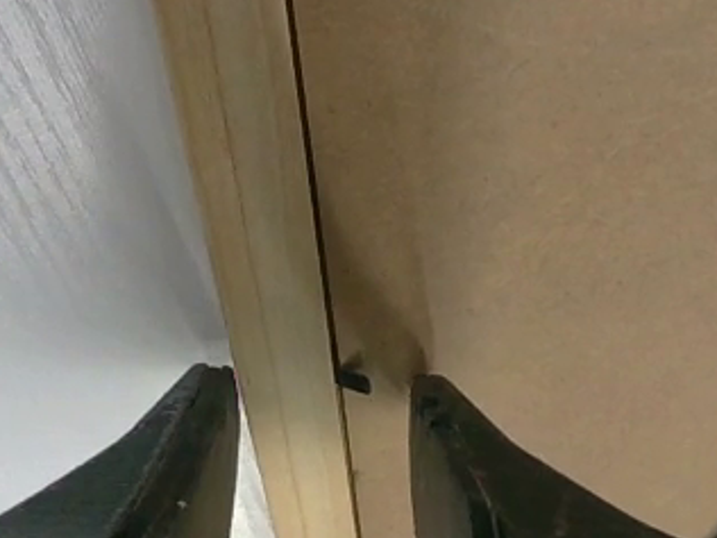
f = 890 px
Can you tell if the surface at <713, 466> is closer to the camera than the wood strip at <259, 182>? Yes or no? no
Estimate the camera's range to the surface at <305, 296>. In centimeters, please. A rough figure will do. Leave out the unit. 13
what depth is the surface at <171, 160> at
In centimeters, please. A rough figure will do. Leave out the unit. 13
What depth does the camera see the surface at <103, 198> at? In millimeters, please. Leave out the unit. 130
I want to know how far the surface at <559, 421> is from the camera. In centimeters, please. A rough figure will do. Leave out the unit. 16
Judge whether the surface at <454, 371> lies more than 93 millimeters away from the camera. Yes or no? yes
